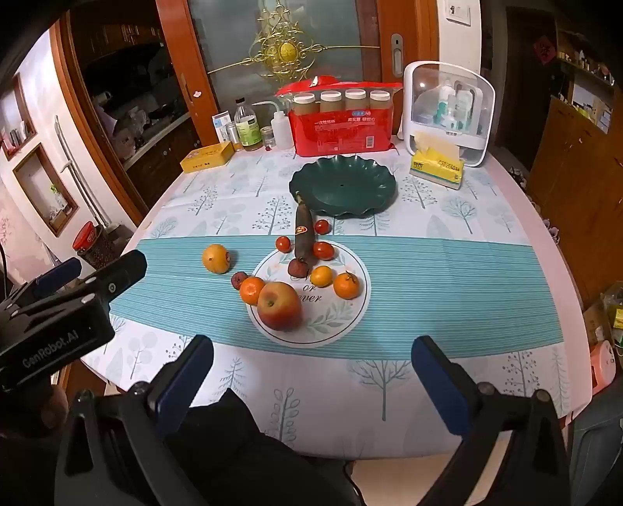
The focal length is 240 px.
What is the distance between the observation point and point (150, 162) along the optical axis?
4.069 ft

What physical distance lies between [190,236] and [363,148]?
1.723ft

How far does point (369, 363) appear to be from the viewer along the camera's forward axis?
0.296 metres

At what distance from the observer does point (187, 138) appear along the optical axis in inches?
63.00

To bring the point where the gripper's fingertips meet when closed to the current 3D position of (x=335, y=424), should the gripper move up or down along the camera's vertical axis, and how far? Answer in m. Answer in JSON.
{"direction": "down", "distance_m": 0.161}

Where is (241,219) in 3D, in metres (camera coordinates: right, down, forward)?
(-0.158, -0.109, 0.509)

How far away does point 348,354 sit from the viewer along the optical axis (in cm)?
30.9

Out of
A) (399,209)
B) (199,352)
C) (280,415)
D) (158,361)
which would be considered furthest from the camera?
(399,209)

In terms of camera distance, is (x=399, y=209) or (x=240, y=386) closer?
(x=240, y=386)

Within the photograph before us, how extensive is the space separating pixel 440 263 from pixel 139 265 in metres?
0.418

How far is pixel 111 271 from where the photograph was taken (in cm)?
9.1

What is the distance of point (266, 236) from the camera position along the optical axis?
0.466 metres

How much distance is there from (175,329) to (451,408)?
1.370ft

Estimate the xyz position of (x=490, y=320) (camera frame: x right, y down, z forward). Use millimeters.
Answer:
(283, 84, 295)

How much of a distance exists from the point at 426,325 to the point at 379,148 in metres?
0.533

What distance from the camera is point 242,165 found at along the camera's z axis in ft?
2.228

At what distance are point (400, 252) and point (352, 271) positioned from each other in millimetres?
95

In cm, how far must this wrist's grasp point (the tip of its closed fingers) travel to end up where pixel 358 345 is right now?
20.8

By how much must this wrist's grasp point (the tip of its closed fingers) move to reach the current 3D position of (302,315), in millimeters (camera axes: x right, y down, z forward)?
(-16, 36, 225)

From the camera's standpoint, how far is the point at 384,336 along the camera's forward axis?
12.44 inches

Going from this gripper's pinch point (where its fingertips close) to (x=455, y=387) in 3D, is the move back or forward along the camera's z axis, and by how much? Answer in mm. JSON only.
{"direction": "back", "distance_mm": 59}

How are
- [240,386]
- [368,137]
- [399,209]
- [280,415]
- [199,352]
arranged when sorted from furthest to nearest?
[368,137] > [399,209] > [240,386] > [280,415] > [199,352]

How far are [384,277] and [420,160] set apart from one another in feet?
1.102

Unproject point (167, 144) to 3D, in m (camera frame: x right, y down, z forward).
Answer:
(-1.097, -0.935, 1.375)

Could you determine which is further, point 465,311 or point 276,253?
point 276,253

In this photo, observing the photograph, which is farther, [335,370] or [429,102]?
[429,102]

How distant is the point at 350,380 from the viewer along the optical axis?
0.938ft
